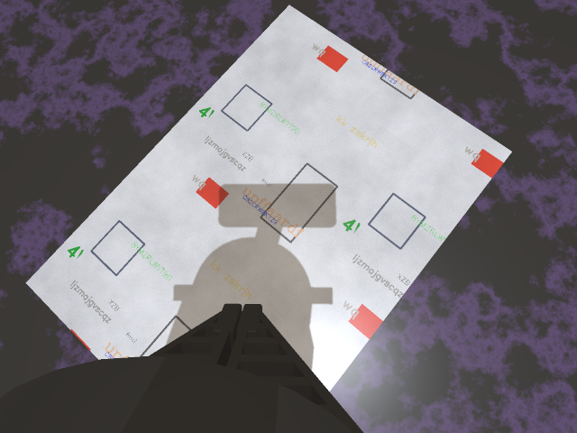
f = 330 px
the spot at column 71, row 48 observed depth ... 281 mm
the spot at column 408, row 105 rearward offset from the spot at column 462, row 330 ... 36 mm
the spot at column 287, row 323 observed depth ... 223 mm
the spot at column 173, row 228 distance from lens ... 242 mm
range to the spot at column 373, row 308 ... 222 mm
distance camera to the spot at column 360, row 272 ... 227 mm
